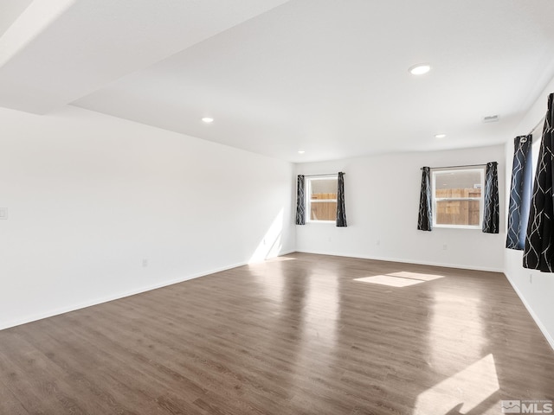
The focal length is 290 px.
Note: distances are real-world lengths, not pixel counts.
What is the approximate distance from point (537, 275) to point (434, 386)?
212 centimetres

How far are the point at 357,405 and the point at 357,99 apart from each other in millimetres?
2774

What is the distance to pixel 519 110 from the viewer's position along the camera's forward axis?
3479 millimetres

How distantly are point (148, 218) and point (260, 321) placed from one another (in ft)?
7.70

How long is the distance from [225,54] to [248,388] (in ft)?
8.01

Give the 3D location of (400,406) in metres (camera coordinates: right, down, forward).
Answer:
(0.76, 1.23, 1.80)

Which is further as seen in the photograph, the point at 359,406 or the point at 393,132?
the point at 393,132

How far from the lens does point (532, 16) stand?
1780mm

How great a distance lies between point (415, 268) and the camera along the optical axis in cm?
586

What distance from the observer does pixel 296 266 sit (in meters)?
5.98

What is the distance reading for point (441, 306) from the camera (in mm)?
3617

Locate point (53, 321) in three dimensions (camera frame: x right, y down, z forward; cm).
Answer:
(-242, 123, 314)

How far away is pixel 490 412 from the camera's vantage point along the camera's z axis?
1.75 meters

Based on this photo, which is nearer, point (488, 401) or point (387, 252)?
point (488, 401)

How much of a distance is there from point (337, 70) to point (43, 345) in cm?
355

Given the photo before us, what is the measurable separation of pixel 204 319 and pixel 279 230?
4.22 m

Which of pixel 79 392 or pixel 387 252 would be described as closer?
pixel 79 392

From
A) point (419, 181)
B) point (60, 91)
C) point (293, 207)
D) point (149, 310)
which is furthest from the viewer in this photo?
point (293, 207)

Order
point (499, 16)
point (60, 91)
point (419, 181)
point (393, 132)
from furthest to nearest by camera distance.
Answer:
point (419, 181)
point (393, 132)
point (60, 91)
point (499, 16)

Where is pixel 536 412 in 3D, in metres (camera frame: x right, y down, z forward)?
(1.57, 1.25, 1.76)

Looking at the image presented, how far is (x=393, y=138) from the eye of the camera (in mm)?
4984

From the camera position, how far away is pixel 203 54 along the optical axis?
2240 mm

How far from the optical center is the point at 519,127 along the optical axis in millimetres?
3994
